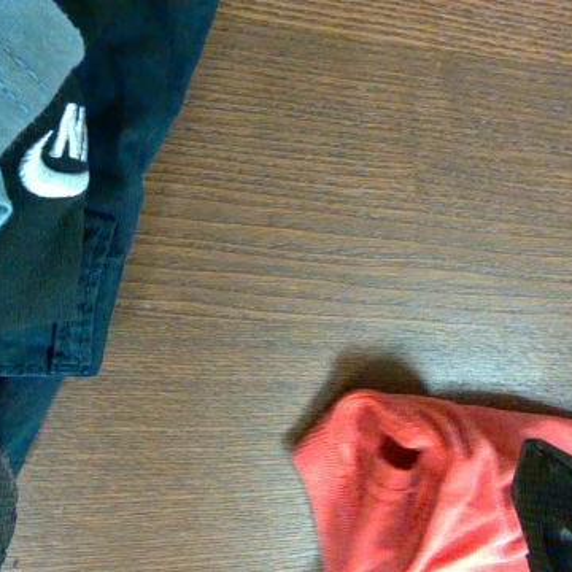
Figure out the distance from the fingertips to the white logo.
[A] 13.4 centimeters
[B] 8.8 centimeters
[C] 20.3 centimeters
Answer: B
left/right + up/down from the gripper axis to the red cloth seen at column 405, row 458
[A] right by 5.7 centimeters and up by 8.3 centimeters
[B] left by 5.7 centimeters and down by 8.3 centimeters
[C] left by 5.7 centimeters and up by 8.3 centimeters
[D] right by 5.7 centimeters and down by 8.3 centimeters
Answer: D
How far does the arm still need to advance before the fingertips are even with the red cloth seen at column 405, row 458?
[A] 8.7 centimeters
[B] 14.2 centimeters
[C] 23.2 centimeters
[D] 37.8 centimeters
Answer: A
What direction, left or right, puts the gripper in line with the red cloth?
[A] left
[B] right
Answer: B
